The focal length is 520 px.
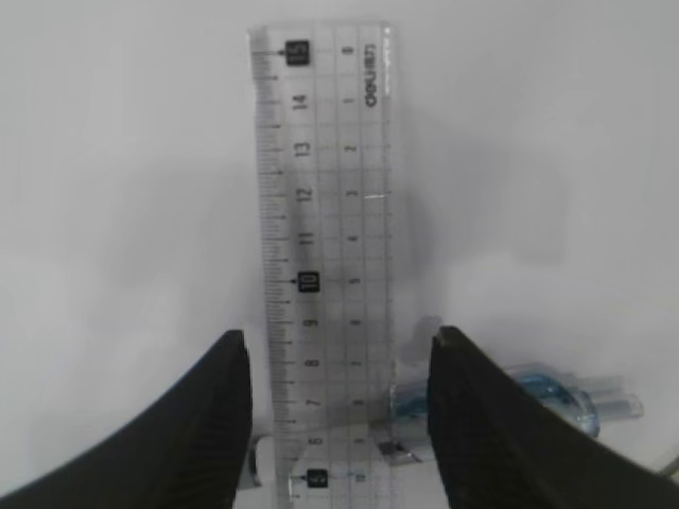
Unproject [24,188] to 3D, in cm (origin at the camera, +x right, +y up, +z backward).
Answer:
(-7.5, 1.1, -12.4)

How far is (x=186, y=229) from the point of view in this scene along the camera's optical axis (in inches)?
4.91

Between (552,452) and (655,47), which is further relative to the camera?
(655,47)

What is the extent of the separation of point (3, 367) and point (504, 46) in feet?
0.481

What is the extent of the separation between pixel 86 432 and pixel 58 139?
3.11 inches

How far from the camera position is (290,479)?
0.431ft

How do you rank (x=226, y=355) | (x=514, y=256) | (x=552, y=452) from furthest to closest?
(x=514, y=256), (x=226, y=355), (x=552, y=452)

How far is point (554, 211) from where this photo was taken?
119mm

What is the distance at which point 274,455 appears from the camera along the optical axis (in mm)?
132

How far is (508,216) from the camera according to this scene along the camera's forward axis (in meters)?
0.120

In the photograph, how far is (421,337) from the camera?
0.425ft

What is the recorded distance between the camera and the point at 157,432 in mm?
77

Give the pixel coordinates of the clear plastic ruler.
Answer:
(324,265)

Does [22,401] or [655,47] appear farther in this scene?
[22,401]

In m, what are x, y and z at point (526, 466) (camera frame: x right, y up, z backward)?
(0.024, -0.030, -0.068)

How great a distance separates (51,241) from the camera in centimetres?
12.7

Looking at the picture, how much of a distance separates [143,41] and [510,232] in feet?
0.301
